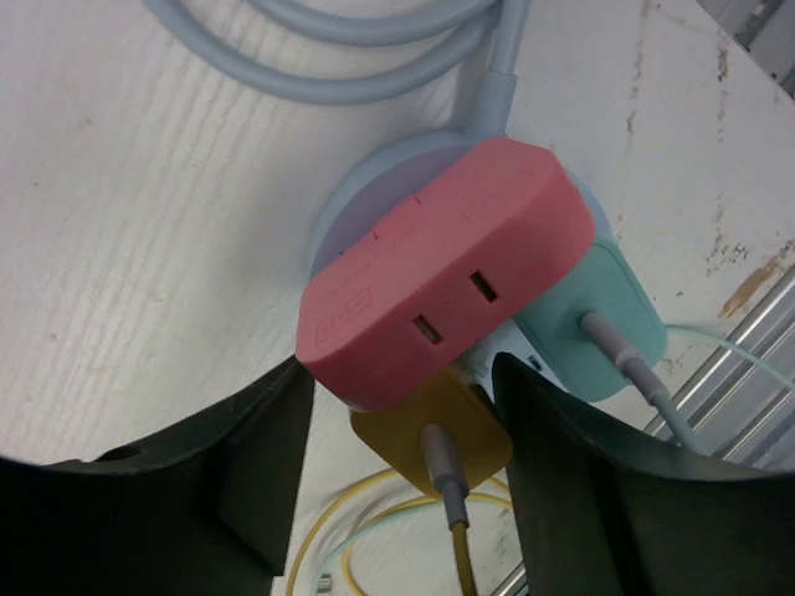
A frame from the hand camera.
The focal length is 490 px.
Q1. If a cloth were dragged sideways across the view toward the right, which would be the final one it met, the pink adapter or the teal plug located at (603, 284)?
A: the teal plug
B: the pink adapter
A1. A

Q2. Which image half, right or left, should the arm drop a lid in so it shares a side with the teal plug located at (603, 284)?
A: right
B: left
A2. A

